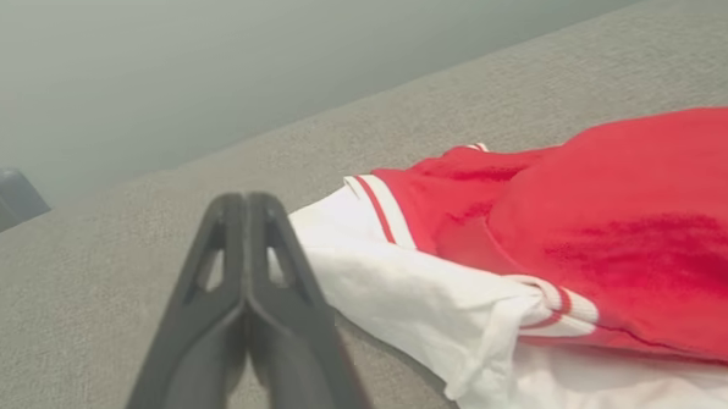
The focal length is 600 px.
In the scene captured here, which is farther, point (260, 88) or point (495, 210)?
point (260, 88)

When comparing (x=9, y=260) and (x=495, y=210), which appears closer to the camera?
(x=495, y=210)

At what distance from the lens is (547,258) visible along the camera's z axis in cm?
25.2

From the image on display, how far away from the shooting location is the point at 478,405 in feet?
0.799

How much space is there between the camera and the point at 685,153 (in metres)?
0.272

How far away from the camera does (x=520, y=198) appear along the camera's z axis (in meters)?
0.273

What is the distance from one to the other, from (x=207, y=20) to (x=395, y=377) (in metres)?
0.486

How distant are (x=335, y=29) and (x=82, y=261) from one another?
0.415 m

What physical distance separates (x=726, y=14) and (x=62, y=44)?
1.924ft

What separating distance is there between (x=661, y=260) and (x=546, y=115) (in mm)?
154

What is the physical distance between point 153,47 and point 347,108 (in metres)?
0.303

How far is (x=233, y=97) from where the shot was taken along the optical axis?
699 mm

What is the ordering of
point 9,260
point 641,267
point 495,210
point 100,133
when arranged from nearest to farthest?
point 641,267 → point 495,210 → point 9,260 → point 100,133

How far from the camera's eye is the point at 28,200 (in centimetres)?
71.3

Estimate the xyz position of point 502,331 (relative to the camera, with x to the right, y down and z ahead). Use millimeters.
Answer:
(47, 44, 223)

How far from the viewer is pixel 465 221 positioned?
29.2 centimetres

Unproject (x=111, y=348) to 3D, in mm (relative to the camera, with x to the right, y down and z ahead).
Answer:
(-134, 78, 306)

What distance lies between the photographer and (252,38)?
655mm

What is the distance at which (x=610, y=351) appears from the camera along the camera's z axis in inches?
9.48

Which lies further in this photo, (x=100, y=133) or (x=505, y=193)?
(x=100, y=133)

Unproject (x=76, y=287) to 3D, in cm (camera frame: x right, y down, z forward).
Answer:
(-17.7, 5.3, 35.1)

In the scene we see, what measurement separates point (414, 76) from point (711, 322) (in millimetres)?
559

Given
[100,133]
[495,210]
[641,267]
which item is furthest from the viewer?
[100,133]
